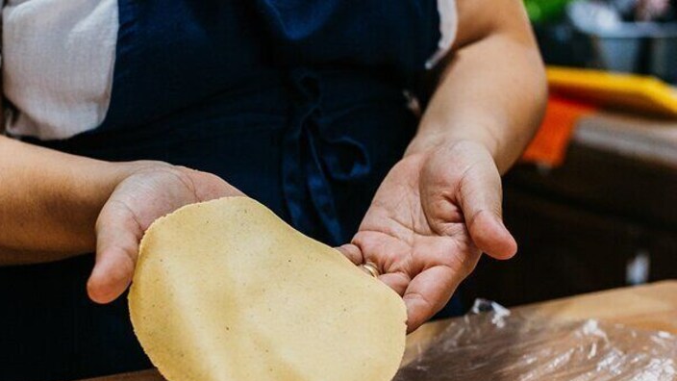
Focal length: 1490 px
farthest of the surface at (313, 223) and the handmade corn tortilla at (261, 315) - The surface at (313, 223).
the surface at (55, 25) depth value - 0.978m.
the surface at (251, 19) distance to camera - 1.029m.
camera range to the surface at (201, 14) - 1.007m.
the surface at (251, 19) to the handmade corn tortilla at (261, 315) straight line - 0.249m.
